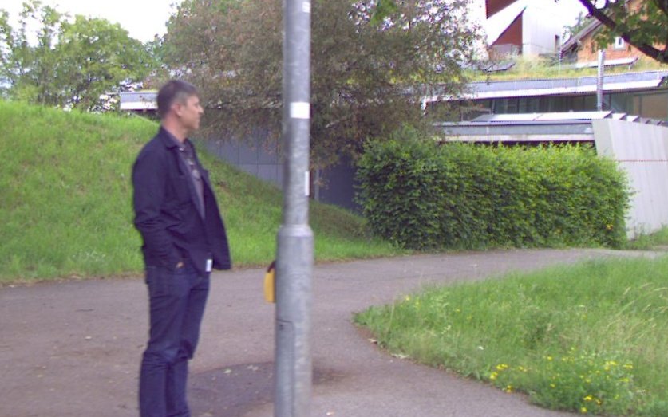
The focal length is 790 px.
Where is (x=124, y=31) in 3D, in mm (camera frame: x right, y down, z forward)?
(-14784, -12087, 54241)

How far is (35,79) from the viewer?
52510 millimetres

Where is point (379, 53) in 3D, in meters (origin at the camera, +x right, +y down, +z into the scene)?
(0.77, -2.71, 14.60)

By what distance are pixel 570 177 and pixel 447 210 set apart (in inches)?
195

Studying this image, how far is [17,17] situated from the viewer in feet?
162

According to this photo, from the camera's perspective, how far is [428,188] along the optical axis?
14.3 meters

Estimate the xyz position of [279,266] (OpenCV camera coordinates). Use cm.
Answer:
(-75, 75, 1069)

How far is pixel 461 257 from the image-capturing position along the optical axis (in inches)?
515

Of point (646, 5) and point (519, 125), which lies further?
point (519, 125)

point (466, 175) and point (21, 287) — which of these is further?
point (466, 175)

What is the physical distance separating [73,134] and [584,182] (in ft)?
38.1

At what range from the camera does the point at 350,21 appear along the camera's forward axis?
14503 millimetres

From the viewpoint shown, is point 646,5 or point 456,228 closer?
point 646,5

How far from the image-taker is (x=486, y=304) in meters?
7.89

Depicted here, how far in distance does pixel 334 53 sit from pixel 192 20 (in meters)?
4.28

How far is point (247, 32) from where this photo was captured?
1567 cm

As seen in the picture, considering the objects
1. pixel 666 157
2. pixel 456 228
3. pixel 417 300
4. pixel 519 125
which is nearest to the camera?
pixel 417 300

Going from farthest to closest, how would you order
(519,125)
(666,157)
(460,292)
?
(666,157) > (519,125) > (460,292)

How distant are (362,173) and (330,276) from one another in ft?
15.5

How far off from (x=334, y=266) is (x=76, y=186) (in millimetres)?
4059

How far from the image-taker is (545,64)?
34729 millimetres

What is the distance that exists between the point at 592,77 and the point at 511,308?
27.1 m

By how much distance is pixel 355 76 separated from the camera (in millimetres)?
14169
